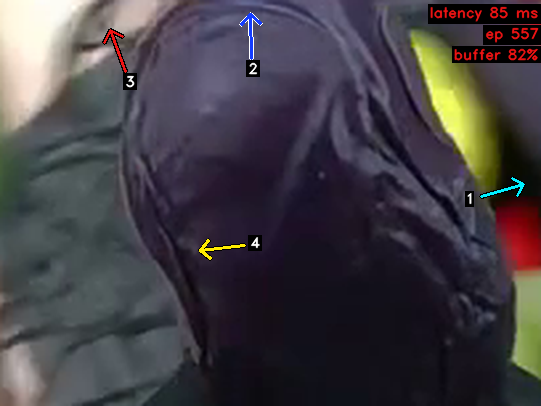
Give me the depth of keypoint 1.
29.2 cm
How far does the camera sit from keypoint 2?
8.2 cm
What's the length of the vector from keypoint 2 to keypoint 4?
2.3 cm
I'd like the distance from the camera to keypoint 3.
42.1 cm
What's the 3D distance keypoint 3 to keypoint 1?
22.2 cm
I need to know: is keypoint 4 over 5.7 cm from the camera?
Yes
